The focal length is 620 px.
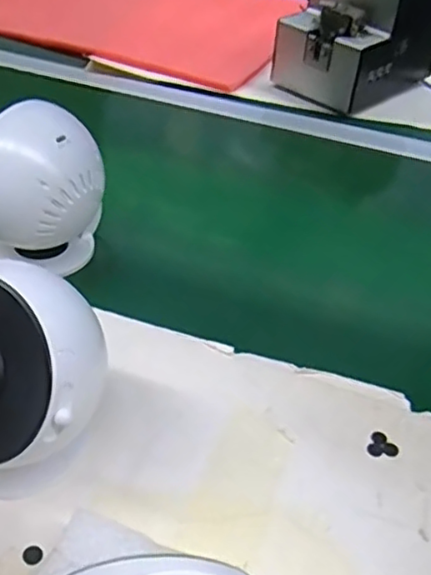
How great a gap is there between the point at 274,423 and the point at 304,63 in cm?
52.6

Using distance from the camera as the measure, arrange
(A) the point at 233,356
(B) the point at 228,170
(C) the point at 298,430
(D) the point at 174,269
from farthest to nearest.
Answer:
(D) the point at 174,269 > (B) the point at 228,170 > (A) the point at 233,356 > (C) the point at 298,430

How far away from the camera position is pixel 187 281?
5.049ft

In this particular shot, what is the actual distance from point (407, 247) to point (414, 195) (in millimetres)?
124

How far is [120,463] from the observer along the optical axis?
1.171 ft

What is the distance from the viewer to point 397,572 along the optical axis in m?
0.325

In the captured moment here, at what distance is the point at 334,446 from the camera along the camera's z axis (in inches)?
15.10

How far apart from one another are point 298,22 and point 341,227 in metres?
0.755

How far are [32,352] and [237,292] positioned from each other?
1.279 metres

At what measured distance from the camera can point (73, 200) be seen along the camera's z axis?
44.6 centimetres

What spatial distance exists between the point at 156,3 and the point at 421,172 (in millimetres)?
691

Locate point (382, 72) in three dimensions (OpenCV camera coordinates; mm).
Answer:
(195, -251, 762)

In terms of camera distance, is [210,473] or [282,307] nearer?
[210,473]

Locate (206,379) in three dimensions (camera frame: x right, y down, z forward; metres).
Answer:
(-0.006, 0.062, 0.415)

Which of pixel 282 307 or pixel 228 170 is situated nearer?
pixel 228 170

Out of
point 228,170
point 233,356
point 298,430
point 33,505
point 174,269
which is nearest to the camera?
point 33,505

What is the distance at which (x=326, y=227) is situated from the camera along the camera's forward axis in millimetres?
1477

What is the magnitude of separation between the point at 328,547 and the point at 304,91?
0.613 metres

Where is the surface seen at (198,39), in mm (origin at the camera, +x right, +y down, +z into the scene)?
(-25, -353, 919)

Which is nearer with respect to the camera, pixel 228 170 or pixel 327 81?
pixel 327 81

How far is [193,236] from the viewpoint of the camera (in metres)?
1.474

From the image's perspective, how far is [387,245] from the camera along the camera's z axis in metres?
1.481

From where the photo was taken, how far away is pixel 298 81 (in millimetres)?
804
